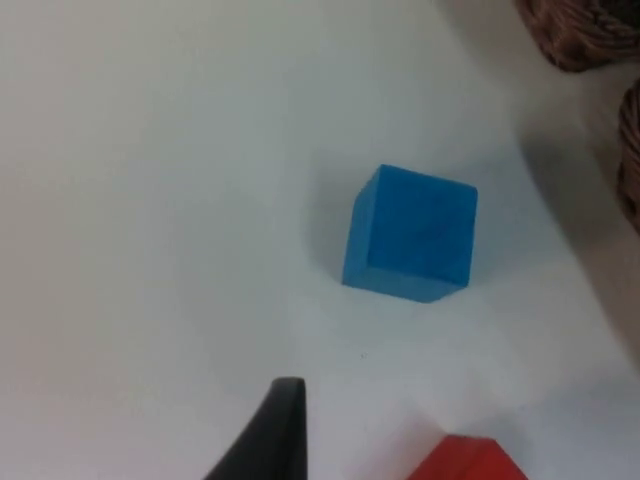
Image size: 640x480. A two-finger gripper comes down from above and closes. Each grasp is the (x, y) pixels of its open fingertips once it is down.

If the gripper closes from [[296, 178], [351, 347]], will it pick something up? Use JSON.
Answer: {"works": false, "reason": "slips"}

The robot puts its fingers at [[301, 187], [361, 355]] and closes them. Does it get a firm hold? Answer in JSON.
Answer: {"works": false, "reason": "slips"}

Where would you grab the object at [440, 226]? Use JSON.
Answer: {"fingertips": [[324, 222], [481, 254]]}

